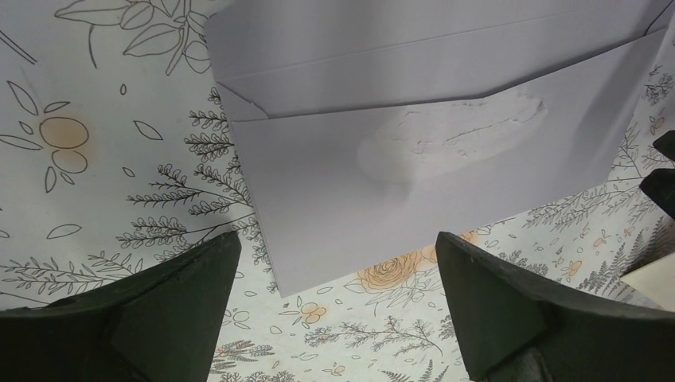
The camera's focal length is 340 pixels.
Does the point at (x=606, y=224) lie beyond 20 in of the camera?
No.
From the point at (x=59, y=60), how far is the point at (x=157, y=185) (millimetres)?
Somewhere around 48 mm.
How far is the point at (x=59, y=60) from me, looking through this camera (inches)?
About 3.9 in.
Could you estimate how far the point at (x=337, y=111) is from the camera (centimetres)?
Maybe 13.7 cm.
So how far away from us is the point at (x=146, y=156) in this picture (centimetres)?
About 12.2 cm.
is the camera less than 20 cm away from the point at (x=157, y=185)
Yes.
